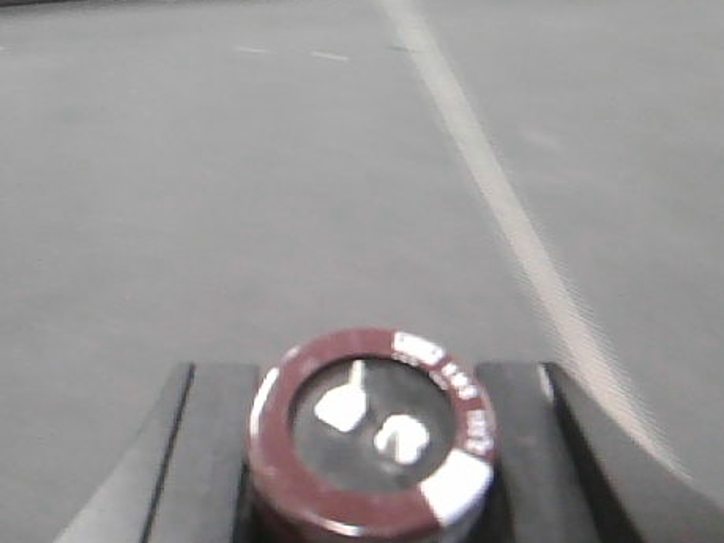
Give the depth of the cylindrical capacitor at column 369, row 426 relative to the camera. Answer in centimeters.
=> 9.7 centimeters
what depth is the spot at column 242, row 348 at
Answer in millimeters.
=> 567 millimeters
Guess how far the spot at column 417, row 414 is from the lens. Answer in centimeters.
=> 9.9 centimeters
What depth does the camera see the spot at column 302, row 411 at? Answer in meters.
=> 0.098 meters
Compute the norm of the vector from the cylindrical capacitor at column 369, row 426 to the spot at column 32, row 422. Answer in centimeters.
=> 48.2 centimeters
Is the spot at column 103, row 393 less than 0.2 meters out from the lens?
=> no
